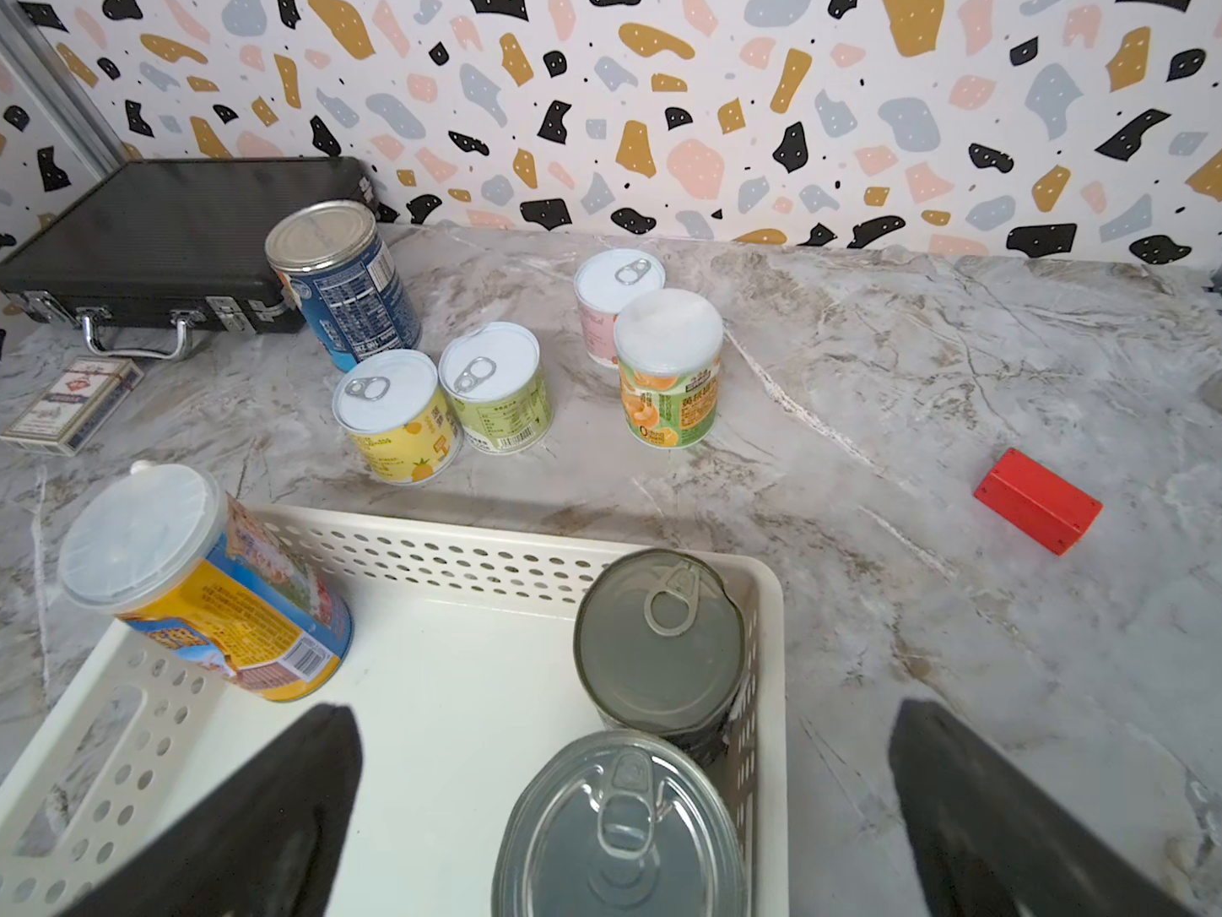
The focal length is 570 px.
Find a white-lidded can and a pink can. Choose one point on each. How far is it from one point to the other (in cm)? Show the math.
White-lidded can: pixel (491, 373), depth: about 41.4 cm
Pink can: pixel (620, 274), depth: about 47.1 cm
Difference across the image: about 12.2 cm
Depth difference = 47.1 - 41.4 = 5.7 cm
Distance = sqrt(difference across the image^2 + depth difference^2) = sqrt(12.2^2 + 5.7^2) = 13.5 cm
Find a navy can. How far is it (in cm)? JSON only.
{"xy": [328, 253], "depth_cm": 43.3}
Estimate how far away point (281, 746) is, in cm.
8.2
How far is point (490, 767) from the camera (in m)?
0.313
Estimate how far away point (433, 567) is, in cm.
34.6
